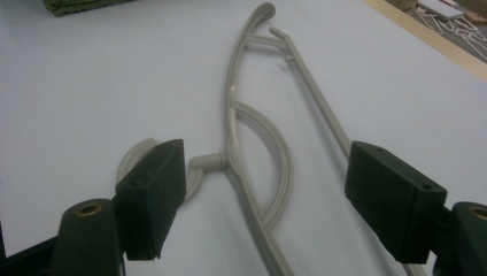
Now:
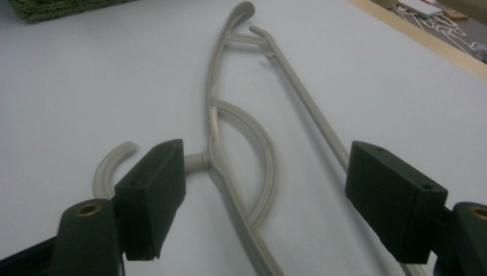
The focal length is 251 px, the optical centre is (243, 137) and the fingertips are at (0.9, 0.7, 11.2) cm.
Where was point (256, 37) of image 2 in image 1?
[276, 39]
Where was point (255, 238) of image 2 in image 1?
[268, 239]
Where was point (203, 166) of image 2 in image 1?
[221, 166]
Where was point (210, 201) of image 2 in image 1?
[226, 201]
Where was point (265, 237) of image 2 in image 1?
[278, 238]
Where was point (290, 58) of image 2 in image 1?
[307, 61]
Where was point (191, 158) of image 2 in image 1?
[209, 157]
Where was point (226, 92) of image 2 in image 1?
[244, 94]
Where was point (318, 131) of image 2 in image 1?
[332, 135]
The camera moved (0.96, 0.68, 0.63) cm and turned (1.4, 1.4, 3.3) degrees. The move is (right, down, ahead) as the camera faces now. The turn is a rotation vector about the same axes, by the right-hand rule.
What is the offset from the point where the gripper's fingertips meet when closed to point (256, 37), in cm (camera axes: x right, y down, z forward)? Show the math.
Match in image 1: (276, 39)
Lens distortion: small
Corrected for the turn = (276, 39) rotated by (-1.4, -1.4, -3.3) degrees = (264, 45)
Shift in x = 264 − 256 = 8 px, too small to triangulate
Estimated depth ≈ 30.0 cm
Right of the camera ≈ 1.6 cm
Down from the camera ≈ -12.1 cm
From the fingertips = (right, down, depth) − fingertips = (1.6, -12.1, 30.0) − (0.9, 0.7, 11.2) = (0.7, -12.8, 18.8) cm
Between the fingers? no
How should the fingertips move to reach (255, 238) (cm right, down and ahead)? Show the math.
Match in image 1: (268, 239)
Lens distortion: small
Corrected for the turn = (268, 239) rotated by (-1.4, -1.4, -3.3) degrees = (268, 245)
Shift in x = 268 − 255 = 13 px
Pixels from centre = 268 − 243 = 25 px
Depth = (focal length × move right − pixels from centre × move ahead) / shift = (251 × 0.96 − 25 × 0.63) / 13 = (240.96 − 15.75) / 13 = 225.21 / 13 = 17.3 cm
Right of the camera = (x − centre x) × depth / focal length = (255 − 243) × 17.3 / 251 = 0.8 cm
Down from the camera = (y − centre y) × depth / focal length = (238 − 137) × 17.3 / 251 = 7.0 cm
From the fingertips = (right, down, depth) − fingertips = (0.8, 7.0, 17.3) − (0.9, 0.7, 11.2) = (-0.1, 6.3, 6.1) cm
Between the fingers? no
